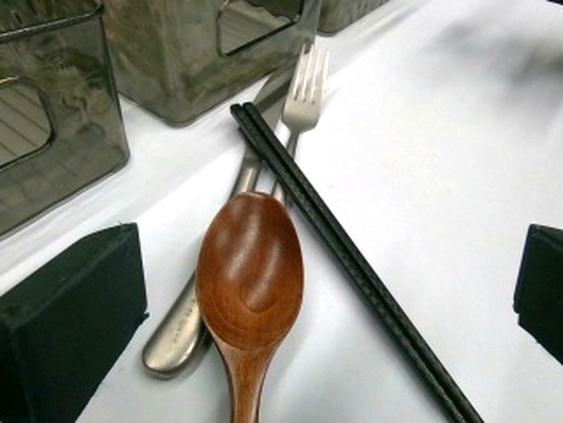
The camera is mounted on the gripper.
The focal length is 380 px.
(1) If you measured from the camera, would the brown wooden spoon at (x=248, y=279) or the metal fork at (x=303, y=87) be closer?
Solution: The brown wooden spoon is the nearer one.
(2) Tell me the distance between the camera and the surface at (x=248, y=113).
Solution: Its depth is about 21.9 centimeters.
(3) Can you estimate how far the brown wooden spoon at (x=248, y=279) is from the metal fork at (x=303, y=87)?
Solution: Roughly 16.2 centimeters in a straight line.
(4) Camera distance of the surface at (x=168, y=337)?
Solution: Approximately 14.1 centimeters.
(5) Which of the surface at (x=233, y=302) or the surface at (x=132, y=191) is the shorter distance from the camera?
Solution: The closer one is the surface at (x=233, y=302).
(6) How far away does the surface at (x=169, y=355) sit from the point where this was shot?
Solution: Roughly 13.8 centimeters.
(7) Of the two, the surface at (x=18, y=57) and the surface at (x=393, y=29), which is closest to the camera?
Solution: The surface at (x=18, y=57) is the nearer one.
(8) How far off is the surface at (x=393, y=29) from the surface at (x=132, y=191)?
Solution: About 28.8 centimeters, straight-line.
